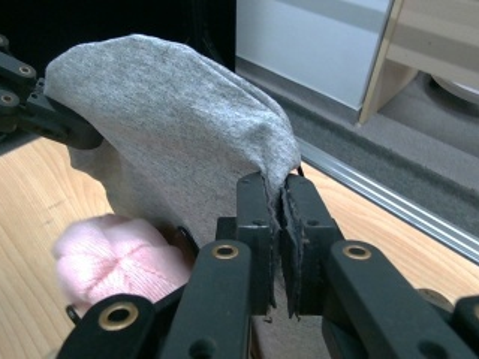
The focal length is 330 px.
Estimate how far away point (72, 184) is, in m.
0.436
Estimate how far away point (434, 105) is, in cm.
155.6
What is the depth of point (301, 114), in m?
1.523
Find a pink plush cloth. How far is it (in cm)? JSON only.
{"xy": [116, 258], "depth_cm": 14.5}
